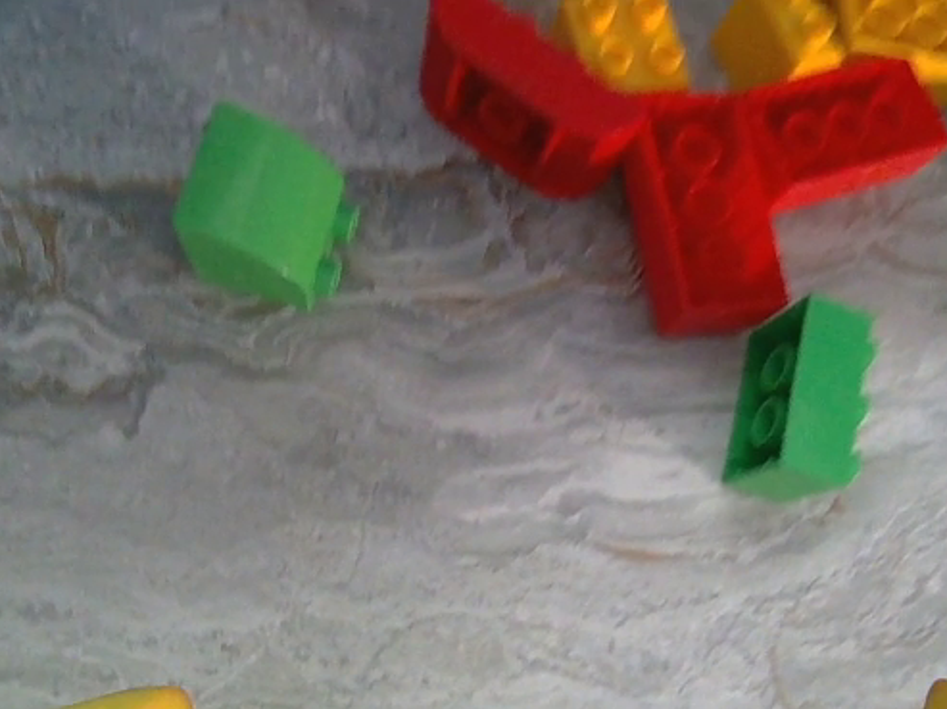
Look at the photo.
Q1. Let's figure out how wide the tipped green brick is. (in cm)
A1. Something like 4.1 cm.

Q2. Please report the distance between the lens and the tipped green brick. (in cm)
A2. It's 16.8 cm away.

